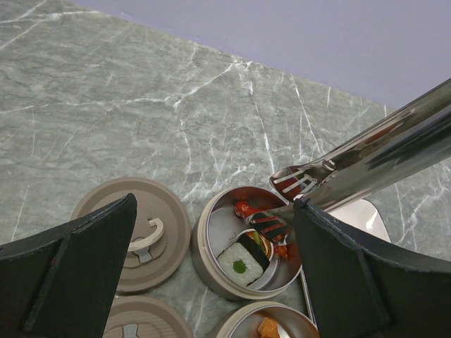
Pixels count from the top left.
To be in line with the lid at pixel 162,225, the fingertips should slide 2.2 inches to the left.
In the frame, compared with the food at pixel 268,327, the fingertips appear higher.
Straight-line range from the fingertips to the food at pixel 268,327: 7.3 inches.
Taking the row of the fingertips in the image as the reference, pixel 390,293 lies below it.
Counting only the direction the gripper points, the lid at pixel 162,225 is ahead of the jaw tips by 2.0 inches.
